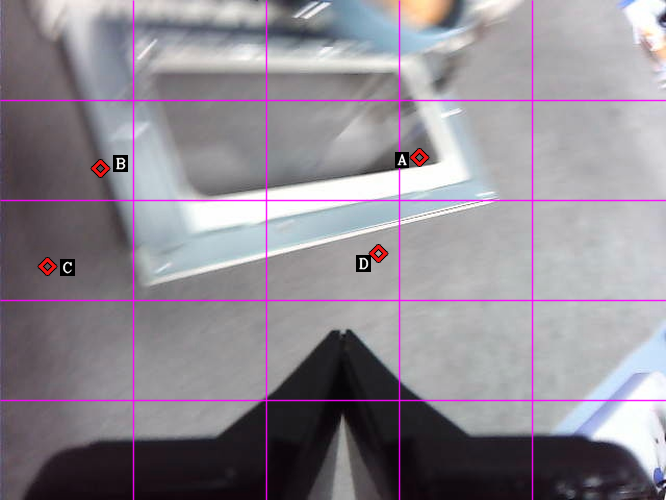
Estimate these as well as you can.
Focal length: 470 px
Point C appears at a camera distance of 26 cm.
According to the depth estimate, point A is 44 cm from the camera.
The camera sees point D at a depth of 38 cm.
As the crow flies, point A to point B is 27 cm.
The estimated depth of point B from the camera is 29 cm.
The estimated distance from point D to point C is 23 cm.
